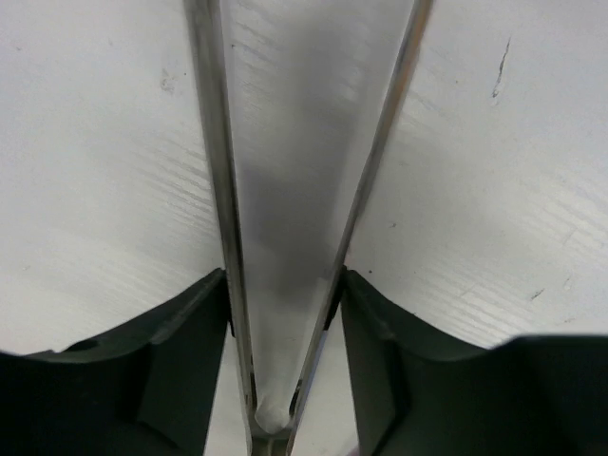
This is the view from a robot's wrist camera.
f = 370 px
(1) Range to the point at [113, 194] in mm? Tell me briefly.
Solution: I'd say 139 millimeters.
(2) distance camera the point at [23, 313]
In mm, please. Tell me briefly.
Solution: 165 millimeters.
(3) I'd like the distance from the camera to the point at [210, 410]. In mm, please. Tell me briefly.
Solution: That's 115 millimeters.
(4) Measure how far the point at [498, 132] and the point at [210, 410] are from each other. In mm, please. Tell me briefly.
Solution: 131 millimeters or so.
(5) The point at [498, 132]: more than 200 millimeters from the lens or not?
Solution: no
